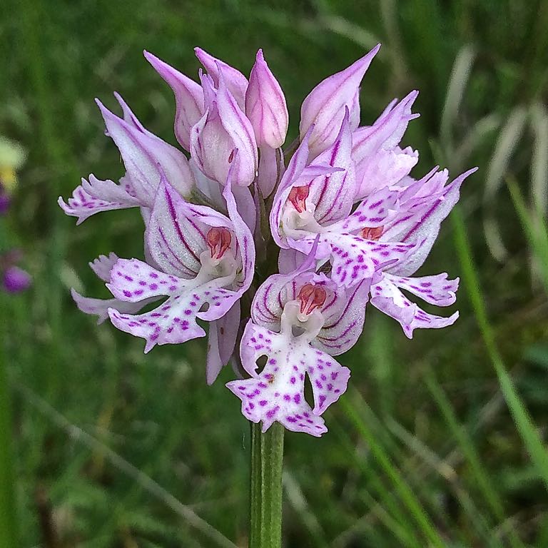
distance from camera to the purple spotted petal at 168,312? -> 88 mm
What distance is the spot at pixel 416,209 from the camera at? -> 93 mm
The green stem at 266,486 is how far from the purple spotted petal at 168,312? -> 17 mm
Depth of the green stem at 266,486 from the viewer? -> 89 mm
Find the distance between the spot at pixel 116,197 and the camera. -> 96 mm
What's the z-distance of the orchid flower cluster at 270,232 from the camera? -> 91 mm
